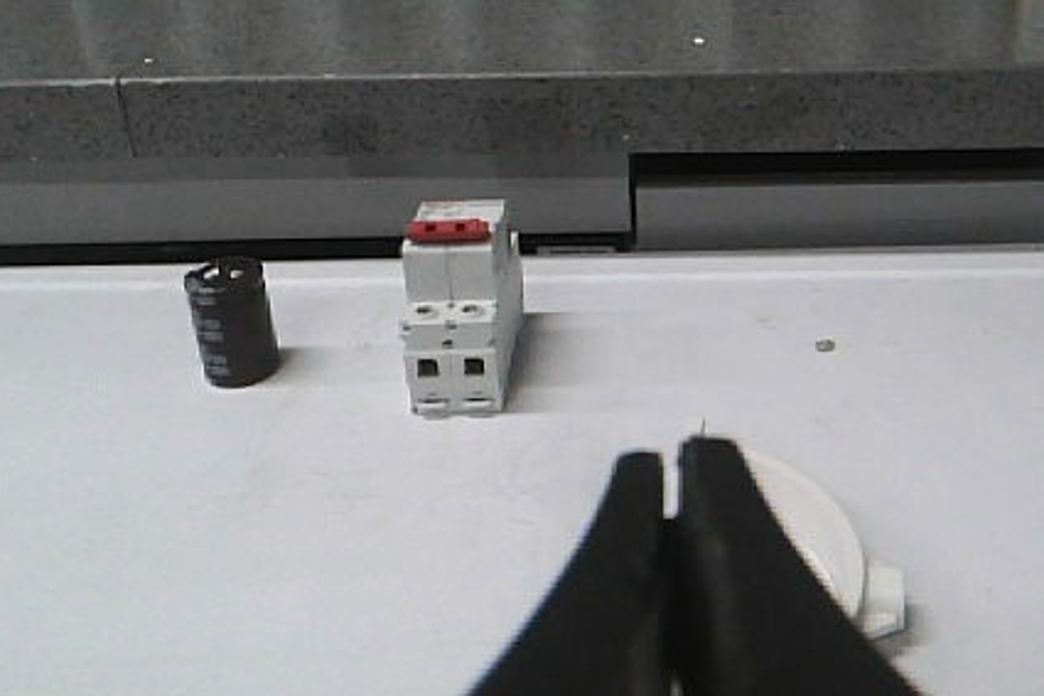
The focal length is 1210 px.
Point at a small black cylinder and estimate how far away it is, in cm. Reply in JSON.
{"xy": [227, 296], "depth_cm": 48.2}
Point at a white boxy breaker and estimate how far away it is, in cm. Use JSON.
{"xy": [463, 249], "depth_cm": 46.0}
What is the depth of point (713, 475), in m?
0.106
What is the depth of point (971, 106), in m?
0.550
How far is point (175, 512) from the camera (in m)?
0.425
